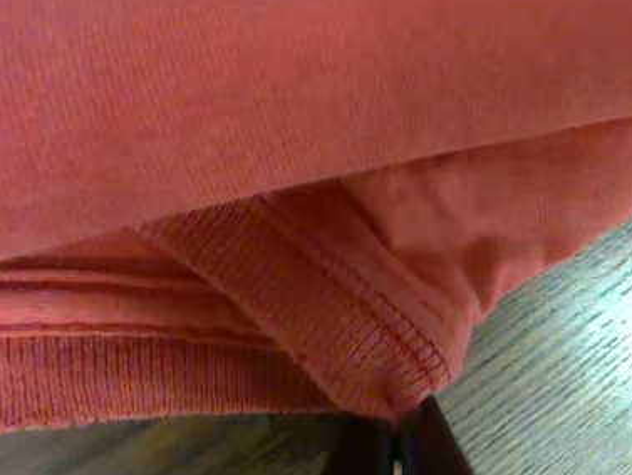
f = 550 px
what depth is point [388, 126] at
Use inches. 3.6 inches.
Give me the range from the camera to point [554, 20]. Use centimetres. Depth: 9.1 centimetres.
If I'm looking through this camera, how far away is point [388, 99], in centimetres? Around 8.9 centimetres.
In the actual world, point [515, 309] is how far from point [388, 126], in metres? roughly 0.047 metres
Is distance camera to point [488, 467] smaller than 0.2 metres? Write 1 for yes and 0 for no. 1
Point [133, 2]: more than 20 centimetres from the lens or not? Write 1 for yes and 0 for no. 0
